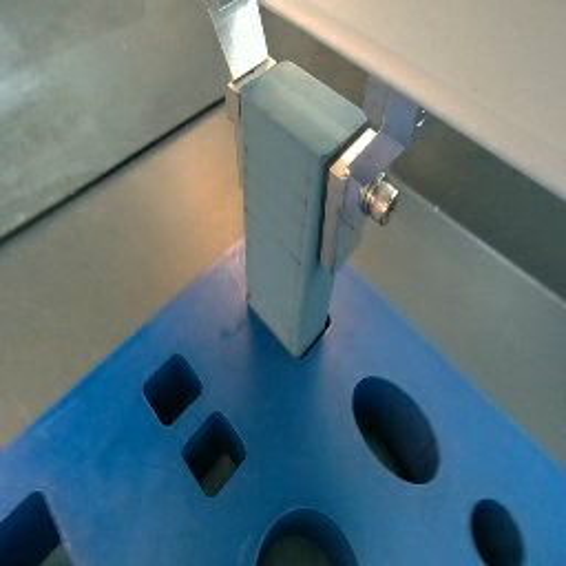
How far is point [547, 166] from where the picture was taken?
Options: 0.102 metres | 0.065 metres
0.065 metres
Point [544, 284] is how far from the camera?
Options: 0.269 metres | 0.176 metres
0.269 metres
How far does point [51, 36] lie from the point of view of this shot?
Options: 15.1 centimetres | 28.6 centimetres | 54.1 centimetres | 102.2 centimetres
28.6 centimetres
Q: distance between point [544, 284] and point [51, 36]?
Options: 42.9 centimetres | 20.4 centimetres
42.9 centimetres
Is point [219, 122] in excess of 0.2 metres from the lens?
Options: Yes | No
Yes
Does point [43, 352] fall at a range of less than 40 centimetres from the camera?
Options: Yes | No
Yes
